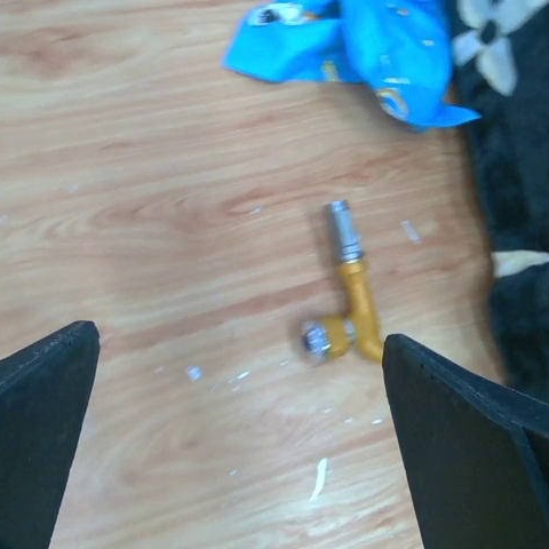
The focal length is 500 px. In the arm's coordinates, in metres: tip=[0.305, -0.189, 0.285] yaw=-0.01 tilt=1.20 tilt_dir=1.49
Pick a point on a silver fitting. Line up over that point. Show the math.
Silver fitting: at (345, 237)
Going straight down, the gripper lands at: (180, 403)
Offset right in the picture ≈ 0.133 m
Offset up in the picture ≈ 0.144 m
Picture right, in the arm's axes = (cos(yaw), sin(yaw)) = (cos(-0.01), sin(-0.01)) = (1.000, -0.010)
Picture up, in the arm's axes = (-sin(yaw), cos(yaw)) = (0.010, 1.000)
Move = offset right × picture right + offset up × picture up = 0.133 × (1.000, -0.010) + 0.144 × (0.010, 1.000) = (0.134, 0.143) m
Goal = tip + move = (0.305, -0.189) + (0.134, 0.143) = (0.439, -0.046) m
Length of the move = √(0.134² + 0.143²) = 0.196 m
Already lined up (within 0.02 m)? 0.196 ≥ 0.02, so no
